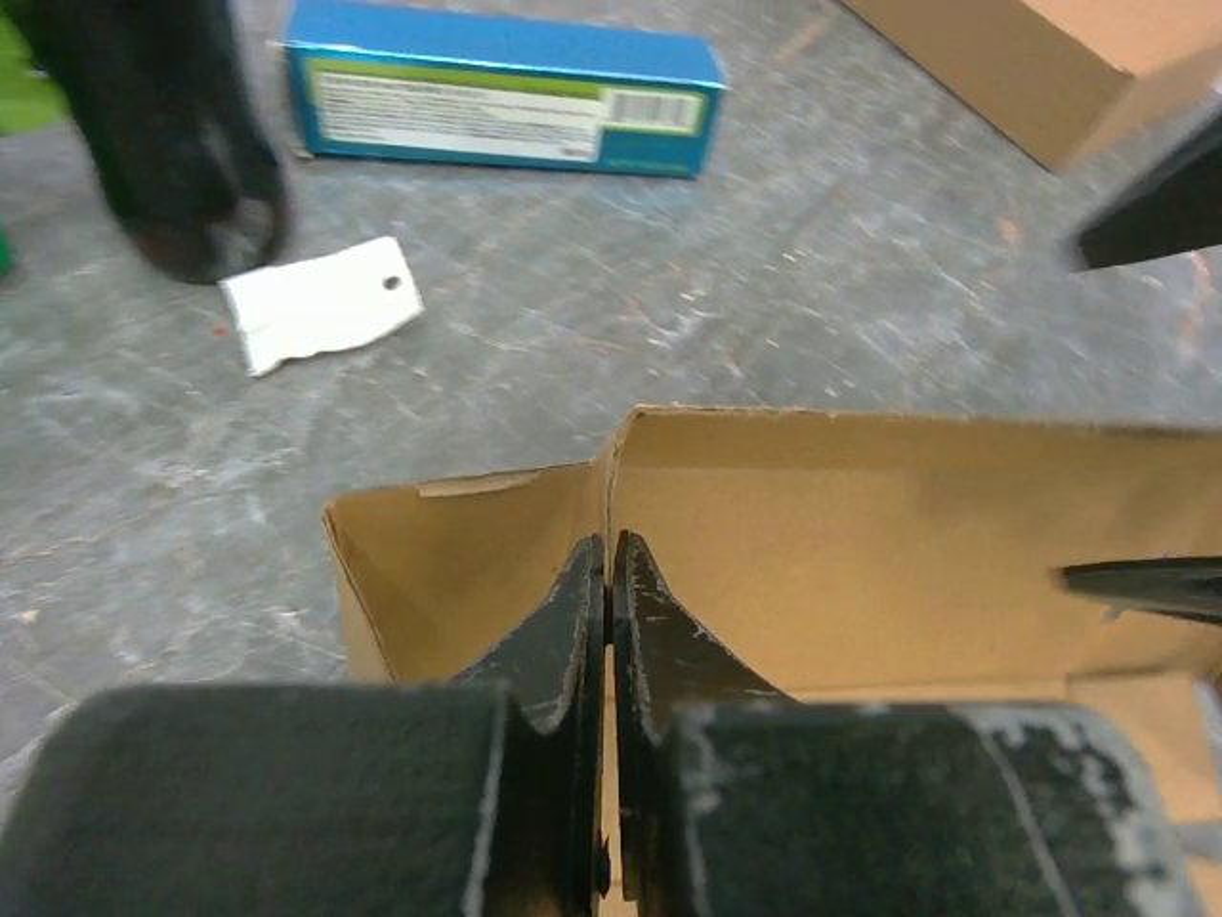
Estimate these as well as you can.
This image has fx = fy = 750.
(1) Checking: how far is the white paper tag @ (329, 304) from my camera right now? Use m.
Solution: about 0.289 metres
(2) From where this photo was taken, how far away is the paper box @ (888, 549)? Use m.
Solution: about 0.206 metres
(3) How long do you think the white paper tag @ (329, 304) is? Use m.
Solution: about 0.067 metres
